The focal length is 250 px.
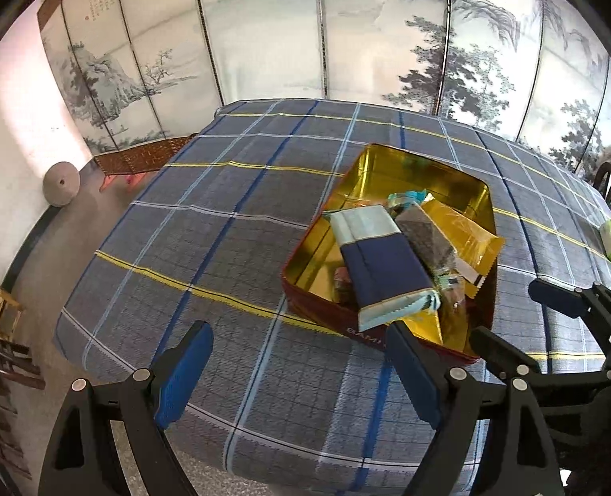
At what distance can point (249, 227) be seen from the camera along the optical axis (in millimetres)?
287

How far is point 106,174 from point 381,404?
2402 millimetres

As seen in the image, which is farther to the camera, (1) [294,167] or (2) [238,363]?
(1) [294,167]

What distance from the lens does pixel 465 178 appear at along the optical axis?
0.26 m

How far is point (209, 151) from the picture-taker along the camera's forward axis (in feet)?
1.38

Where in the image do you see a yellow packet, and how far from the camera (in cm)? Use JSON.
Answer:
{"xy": [469, 233], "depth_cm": 19.8}

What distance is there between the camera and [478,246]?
189 millimetres

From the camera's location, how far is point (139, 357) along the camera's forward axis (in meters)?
0.19

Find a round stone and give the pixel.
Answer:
(61, 184)

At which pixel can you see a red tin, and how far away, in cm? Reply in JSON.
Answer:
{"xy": [321, 309], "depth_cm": 18.3}

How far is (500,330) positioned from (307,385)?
202 millimetres

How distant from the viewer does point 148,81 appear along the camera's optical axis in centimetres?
90.8

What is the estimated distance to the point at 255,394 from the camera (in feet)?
0.57

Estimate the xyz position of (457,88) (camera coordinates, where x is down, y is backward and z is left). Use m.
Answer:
(-0.664, -0.716, -0.629)

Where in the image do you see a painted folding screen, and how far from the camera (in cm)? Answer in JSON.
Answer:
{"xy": [321, 45], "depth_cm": 75.6}

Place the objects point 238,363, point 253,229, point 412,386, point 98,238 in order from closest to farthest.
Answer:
point 412,386 < point 238,363 < point 253,229 < point 98,238

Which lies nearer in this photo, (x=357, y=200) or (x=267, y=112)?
(x=357, y=200)

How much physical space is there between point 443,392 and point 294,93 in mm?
1176

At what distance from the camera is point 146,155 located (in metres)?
1.37

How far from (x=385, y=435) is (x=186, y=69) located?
1401mm

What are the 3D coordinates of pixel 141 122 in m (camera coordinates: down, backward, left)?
(-0.799, -1.135, 1.014)
